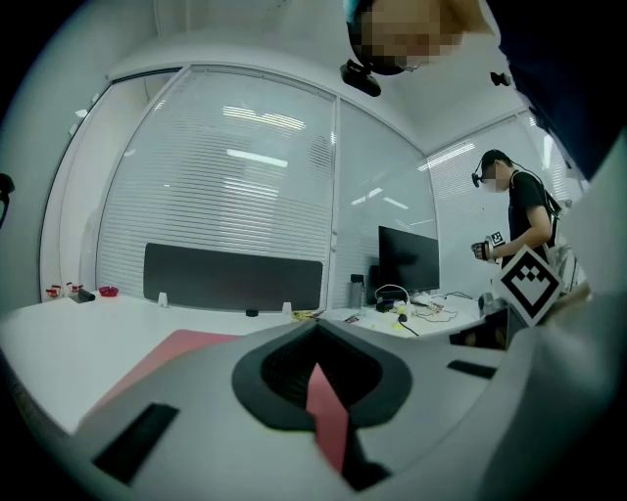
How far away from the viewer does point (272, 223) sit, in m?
0.674 m
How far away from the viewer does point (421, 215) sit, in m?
1.216 m
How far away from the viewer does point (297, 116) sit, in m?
0.775 m
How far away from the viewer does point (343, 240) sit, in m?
0.821 m
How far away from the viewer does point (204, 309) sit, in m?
0.497 m
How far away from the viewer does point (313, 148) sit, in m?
0.802 m
